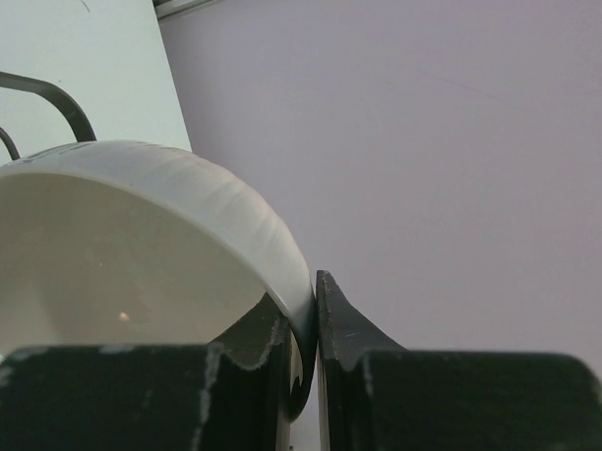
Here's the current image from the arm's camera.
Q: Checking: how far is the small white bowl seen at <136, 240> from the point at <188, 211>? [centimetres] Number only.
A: 7.2
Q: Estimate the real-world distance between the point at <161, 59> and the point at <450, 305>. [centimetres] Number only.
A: 51.8
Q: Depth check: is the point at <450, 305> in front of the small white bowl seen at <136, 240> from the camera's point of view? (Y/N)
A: N
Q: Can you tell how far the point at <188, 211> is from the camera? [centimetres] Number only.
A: 9.3
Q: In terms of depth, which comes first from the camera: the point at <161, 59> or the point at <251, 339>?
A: point at <251, 339>
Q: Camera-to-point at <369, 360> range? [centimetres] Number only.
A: 3.3
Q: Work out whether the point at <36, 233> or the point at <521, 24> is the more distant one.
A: point at <521, 24>
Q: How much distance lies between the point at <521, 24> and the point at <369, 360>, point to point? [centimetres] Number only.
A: 57.9
